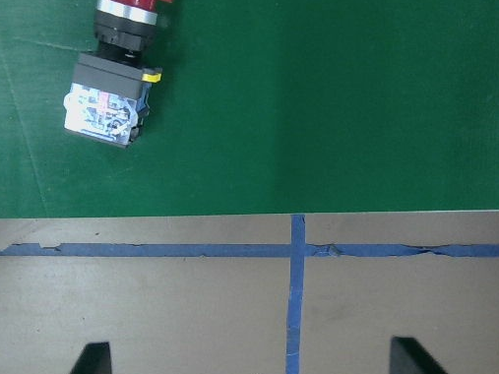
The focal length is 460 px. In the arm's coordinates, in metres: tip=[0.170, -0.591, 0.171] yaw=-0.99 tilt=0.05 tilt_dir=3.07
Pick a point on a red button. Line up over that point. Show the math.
Red button: pixel (115, 77)
Spot straight below the gripper: (237, 226)
Offset right in the image ≈ -0.059 m
Offset up in the image ≈ 0.100 m
Image right, in the arm's axes = (cos(yaw), sin(yaw)) = (cos(-0.99), sin(-0.99)) = (0.549, -0.836)
Image up, in the arm's axes = (-sin(yaw), cos(yaw)) = (0.836, 0.549)
Move = offset right * image right + offset up * image up = -0.059 * (0.549, -0.836) + 0.100 * (0.836, 0.549) = (0.051, 0.104) m
Target = tip + move = (0.170, -0.591) + (0.051, 0.104) = (0.221, -0.487) m
Distance to move = sqrt(0.051^2 + 0.104^2) = 0.116 m
Lined up before moving (within 0.02 m)? 0.116 >= 0.02, so no
